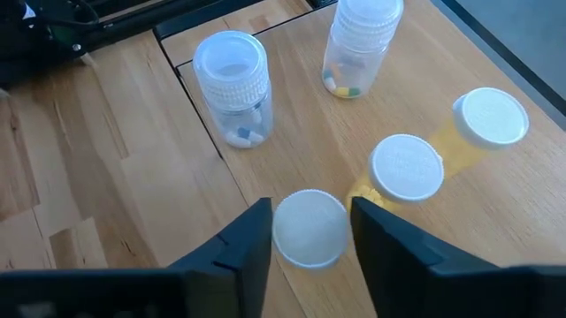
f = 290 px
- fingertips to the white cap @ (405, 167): 1.4 inches.
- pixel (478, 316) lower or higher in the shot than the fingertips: Lower.
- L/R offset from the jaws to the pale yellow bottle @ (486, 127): Right by 2.6 inches.
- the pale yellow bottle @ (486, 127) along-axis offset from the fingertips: 0.5 inches.
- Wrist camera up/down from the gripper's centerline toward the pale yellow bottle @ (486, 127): Up.
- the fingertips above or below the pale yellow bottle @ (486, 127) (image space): Below.
